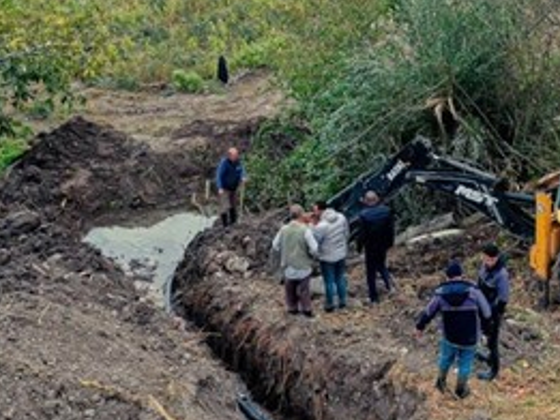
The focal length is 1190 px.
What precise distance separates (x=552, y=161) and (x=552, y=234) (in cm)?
330

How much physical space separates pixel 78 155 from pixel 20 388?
33.5 feet

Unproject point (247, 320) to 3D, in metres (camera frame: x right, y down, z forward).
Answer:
(-0.39, 1.37, 14.88)

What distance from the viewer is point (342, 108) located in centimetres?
1782

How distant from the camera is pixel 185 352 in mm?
14643

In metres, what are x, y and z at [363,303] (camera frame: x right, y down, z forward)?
(1.03, 1.15, 14.67)

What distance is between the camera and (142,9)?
33271 mm

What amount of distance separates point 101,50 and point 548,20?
7803mm

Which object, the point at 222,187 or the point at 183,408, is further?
the point at 222,187

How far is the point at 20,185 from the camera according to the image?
2052 cm

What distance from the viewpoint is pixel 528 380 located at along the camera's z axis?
12.1m

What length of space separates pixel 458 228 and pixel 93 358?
18.6 ft

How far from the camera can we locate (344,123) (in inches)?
694

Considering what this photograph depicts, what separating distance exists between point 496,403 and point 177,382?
354 cm

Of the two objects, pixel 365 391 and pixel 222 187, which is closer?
pixel 365 391

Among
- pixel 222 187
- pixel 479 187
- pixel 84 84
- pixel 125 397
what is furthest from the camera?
pixel 84 84

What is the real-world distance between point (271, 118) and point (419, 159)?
7224 mm

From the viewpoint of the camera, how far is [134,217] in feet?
67.8

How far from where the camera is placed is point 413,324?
1367 centimetres

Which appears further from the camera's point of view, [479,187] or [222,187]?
[222,187]

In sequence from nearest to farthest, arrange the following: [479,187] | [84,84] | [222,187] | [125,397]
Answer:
[125,397] → [479,187] → [222,187] → [84,84]

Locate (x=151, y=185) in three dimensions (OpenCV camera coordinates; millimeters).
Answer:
(-2241, -437, 21273)

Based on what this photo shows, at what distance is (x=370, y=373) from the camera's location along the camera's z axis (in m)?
12.7
